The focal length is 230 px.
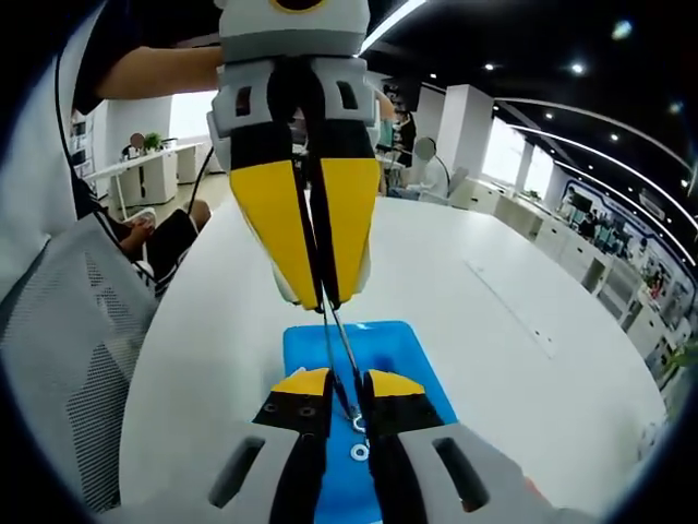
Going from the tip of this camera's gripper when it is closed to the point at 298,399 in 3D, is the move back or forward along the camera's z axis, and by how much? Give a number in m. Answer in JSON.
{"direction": "back", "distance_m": 0.050}

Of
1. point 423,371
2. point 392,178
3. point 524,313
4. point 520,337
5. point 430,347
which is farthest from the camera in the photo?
point 392,178

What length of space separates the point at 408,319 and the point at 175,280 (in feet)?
1.163

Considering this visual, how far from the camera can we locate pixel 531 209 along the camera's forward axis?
91.59 inches

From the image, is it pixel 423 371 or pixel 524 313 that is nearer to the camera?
pixel 423 371

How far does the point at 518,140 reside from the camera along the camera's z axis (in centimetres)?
380.0

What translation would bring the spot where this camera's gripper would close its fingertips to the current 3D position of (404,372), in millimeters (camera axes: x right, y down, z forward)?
(50, 44, 85)

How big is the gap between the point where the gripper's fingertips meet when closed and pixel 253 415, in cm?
12.0

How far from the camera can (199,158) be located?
310.4 cm

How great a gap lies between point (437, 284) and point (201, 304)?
377 millimetres

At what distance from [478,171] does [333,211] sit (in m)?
4.869

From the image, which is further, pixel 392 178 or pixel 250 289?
pixel 392 178

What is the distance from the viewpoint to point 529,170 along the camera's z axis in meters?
4.167

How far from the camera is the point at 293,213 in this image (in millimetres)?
65

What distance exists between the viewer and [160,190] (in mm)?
2291

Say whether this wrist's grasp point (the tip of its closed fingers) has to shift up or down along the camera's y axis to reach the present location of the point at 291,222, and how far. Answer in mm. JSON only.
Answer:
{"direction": "up", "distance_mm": 75}

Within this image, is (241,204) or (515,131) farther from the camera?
(515,131)

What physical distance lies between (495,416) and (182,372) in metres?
0.341

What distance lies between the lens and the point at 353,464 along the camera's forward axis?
13.7 cm

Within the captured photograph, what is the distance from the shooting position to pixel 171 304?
241 millimetres

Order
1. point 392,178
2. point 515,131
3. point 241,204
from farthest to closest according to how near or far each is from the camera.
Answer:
1. point 515,131
2. point 392,178
3. point 241,204

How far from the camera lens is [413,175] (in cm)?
234.1

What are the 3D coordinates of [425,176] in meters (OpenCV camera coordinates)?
(0.753, -0.910, 2.104)

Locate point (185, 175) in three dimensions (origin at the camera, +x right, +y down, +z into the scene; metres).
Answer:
(-2.855, -1.592, 3.015)

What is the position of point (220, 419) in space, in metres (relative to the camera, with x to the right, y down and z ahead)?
(-0.115, 0.136, 0.147)

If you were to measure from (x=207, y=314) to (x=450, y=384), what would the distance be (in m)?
0.303

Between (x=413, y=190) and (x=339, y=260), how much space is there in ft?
7.682
